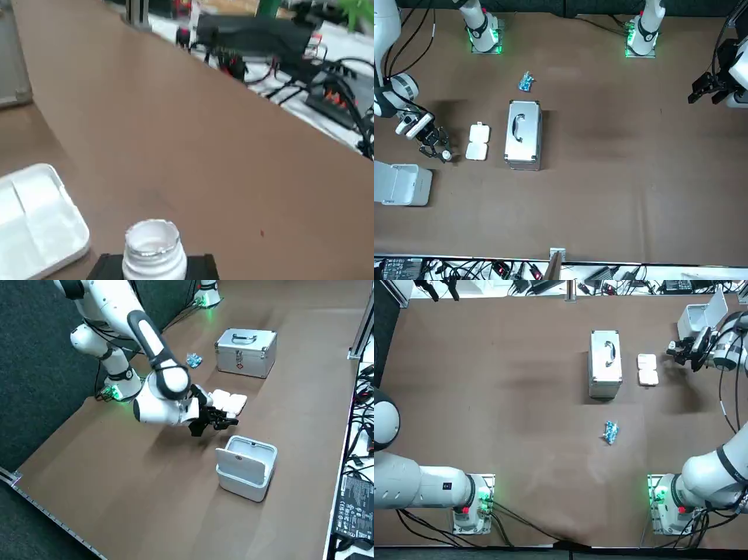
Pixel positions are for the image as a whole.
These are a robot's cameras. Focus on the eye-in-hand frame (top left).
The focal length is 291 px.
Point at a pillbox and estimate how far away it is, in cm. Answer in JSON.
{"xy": [7, 227], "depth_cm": 23.4}
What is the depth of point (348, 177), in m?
0.36
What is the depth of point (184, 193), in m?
0.31
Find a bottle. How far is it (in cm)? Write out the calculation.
Pixel: (153, 277)
Edges: (123, 277), (185, 277)
Size in pixels = 185 - 123 = 62 px
True size ≈ 2.6 cm
Depth = focal length × true size / size in pixels = 291 × 2.6 / 62 = 12.2 cm
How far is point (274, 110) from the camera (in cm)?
46.6
